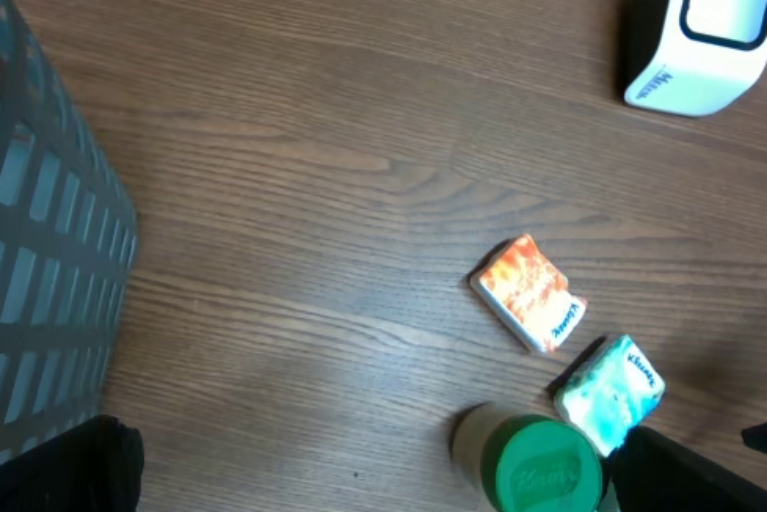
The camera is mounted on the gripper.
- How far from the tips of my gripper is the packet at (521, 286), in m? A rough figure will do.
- 0.29 metres.
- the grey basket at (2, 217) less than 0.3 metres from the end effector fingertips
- Yes.
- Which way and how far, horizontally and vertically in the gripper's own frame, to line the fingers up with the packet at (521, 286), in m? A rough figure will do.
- 0.11 metres right, 0.10 metres down.
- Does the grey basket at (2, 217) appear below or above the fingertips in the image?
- Above.
